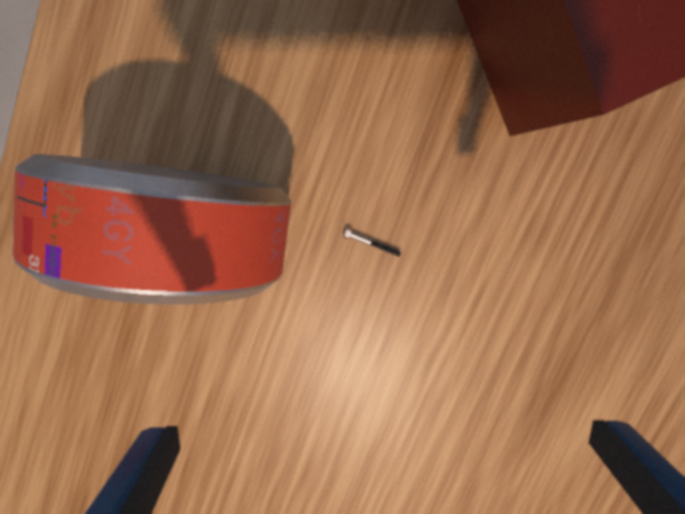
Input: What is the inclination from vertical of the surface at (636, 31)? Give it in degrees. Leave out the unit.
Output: 90
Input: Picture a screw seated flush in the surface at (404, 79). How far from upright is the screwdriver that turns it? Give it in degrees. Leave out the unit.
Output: 0
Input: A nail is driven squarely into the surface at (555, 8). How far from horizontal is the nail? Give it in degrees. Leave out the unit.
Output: 0
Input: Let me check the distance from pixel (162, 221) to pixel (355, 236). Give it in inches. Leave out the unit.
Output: 3.8
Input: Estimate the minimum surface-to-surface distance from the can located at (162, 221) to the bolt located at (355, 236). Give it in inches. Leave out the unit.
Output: 1.2
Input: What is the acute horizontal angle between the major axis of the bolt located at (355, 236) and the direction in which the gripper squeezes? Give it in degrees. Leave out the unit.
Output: 23
